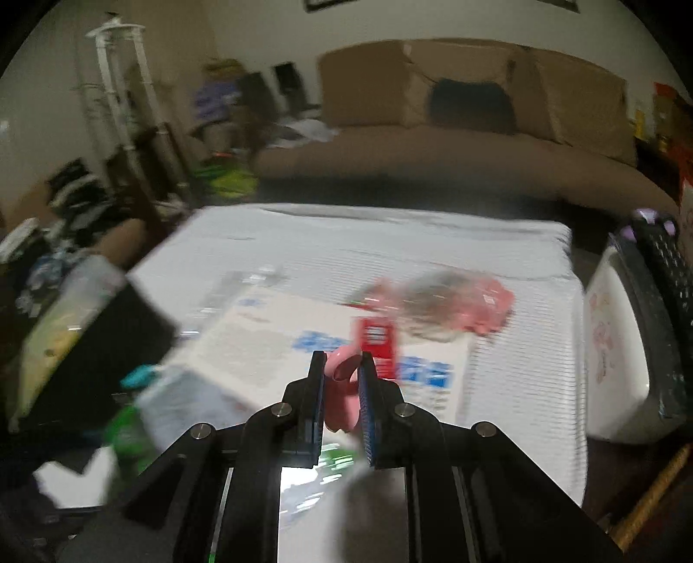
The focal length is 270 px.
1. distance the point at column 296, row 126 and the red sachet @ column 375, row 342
1083 millimeters
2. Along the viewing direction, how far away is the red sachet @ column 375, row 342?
223 millimeters
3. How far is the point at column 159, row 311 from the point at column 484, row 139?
1084 millimeters
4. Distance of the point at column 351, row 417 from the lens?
110 millimeters
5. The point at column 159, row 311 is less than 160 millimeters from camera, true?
no
